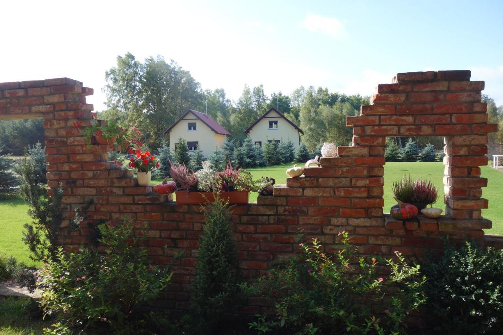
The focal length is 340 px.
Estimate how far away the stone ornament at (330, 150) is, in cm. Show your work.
Edge pixels: (320, 149), (337, 149)
Actual span ≈ 16.1 cm
Span in pixels = 337 - 320 = 17 px
Distance = focal length × actual span / span in pixels = 340 × 16.1 / 17 = 322.0 cm
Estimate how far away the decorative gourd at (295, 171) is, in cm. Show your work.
Edge pixels: (285, 171), (303, 171)
Actual span ≈ 17.2 cm
Span in pixels = 303 - 285 = 18 px
Distance = focal length × actual span / span in pixels = 340 × 17.2 / 18 = 324.9 cm
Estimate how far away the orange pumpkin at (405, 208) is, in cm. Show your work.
Edge pixels: (389, 211), (418, 211)
Actual span ≈ 25.8 cm
Span in pixels = 418 - 389 = 29 px
Distance = focal length × actual span / span in pixels = 340 × 25.8 / 29 = 302.5 cm
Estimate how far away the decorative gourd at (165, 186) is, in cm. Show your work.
Edge pixels: (152, 187), (176, 187)
Actual span ≈ 24.6 cm
Span in pixels = 176 - 152 = 24 px
Distance = focal length × actual span / span in pixels = 340 × 24.6 / 24 = 348.5 cm
